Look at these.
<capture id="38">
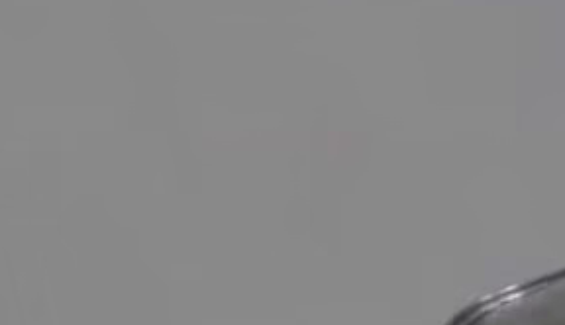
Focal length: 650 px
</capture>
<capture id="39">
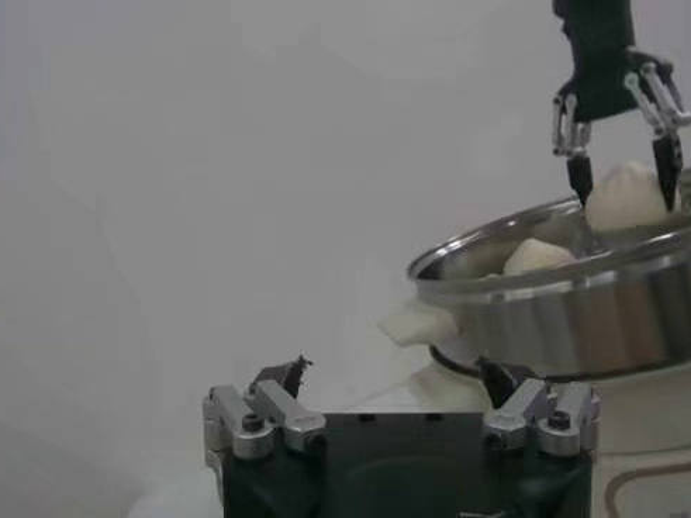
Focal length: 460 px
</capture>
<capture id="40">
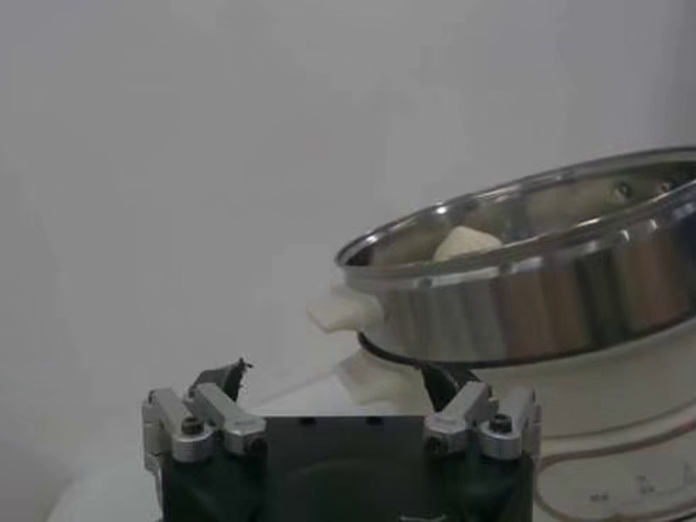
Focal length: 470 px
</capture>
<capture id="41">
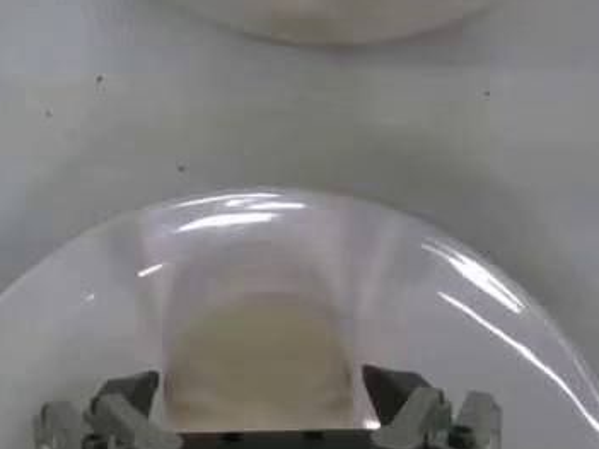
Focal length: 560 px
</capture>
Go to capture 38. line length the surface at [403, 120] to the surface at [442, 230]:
11.1 cm
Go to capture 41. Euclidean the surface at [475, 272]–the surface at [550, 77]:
11.5 cm
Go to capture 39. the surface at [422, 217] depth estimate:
68.8 cm
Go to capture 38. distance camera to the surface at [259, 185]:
60.6 cm
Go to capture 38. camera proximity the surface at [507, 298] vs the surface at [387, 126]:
The surface at [507, 298]
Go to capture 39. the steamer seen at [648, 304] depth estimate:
24.9 cm
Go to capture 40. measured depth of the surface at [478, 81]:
72.4 cm
